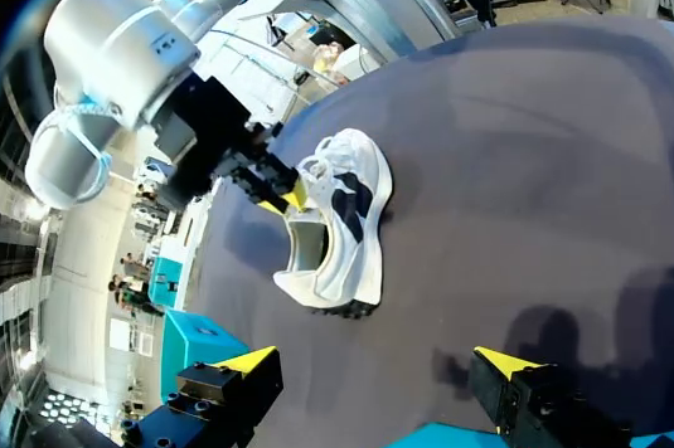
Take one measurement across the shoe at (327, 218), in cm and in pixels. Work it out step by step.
True size ≈ 11.7 cm
Edges: (290, 211), (379, 228)
Apparent size = √((379 - 290)² + (228 - 211)²) = 91 px
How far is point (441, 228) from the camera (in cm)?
30.6
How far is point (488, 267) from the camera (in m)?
0.258
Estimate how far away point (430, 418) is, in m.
0.241
